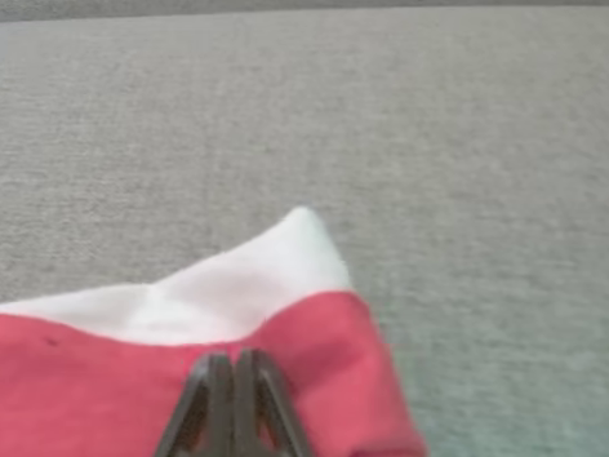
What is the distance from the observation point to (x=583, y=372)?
4.46 inches

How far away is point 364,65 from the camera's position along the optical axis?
0.206 metres

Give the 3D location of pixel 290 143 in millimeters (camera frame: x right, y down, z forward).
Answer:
(-4, -21, 167)

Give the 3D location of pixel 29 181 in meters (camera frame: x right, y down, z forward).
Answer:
(-0.067, -0.012, 0.152)

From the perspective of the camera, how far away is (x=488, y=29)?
23.2cm

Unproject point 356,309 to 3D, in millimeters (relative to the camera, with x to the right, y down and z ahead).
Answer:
(9, 13, 107)

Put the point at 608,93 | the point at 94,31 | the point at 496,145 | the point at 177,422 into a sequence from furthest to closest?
the point at 94,31
the point at 608,93
the point at 496,145
the point at 177,422

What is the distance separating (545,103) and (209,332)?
122 millimetres

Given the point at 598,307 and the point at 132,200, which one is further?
the point at 132,200

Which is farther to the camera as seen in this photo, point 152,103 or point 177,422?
point 152,103

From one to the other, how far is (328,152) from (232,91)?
1.72 inches

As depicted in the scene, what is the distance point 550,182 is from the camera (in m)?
0.156

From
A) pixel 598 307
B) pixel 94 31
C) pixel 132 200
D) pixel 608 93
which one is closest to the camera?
pixel 598 307

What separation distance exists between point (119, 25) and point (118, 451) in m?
0.188

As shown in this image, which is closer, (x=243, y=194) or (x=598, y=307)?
(x=598, y=307)

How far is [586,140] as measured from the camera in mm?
171

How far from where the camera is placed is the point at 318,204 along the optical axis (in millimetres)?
147

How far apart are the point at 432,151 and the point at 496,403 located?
0.244 feet

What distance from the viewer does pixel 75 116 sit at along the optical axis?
0.178 metres

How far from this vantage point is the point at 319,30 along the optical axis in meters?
0.231

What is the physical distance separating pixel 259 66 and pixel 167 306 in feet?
0.371

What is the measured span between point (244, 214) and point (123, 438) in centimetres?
6.4

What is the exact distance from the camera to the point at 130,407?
96mm
